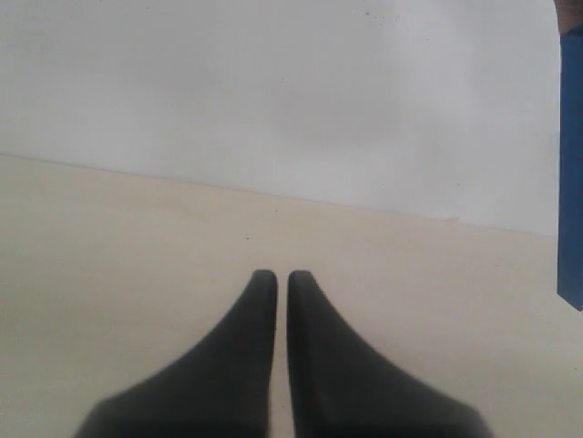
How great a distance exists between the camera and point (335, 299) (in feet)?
1.638

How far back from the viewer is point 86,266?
1.551 feet

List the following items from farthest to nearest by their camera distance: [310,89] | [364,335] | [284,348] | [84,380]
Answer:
[310,89]
[364,335]
[84,380]
[284,348]

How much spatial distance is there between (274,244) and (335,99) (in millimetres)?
221

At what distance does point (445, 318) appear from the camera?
1.666ft

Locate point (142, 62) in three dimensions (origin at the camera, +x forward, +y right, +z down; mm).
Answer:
(592, -193, -178)

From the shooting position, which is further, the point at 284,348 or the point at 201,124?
the point at 201,124

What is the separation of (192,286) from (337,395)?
1.419 ft

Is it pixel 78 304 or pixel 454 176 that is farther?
pixel 454 176

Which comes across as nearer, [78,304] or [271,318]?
[271,318]

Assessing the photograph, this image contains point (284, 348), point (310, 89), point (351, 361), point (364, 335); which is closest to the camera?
point (351, 361)

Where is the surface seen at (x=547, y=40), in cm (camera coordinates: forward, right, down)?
(61.0, 34.8, -21.3)

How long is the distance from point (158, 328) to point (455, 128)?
0.495 metres

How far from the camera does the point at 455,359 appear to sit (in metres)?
0.449

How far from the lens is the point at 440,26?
0.592 m

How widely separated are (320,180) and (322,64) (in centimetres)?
17.4

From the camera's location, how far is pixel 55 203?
22.64 inches

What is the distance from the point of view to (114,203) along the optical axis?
60.0cm

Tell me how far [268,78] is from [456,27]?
257mm

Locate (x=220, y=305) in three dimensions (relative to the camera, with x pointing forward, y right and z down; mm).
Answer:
(455, -70, 108)

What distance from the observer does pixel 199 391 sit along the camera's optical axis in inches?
2.38

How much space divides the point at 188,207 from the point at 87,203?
0.416 ft

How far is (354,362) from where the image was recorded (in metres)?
0.073
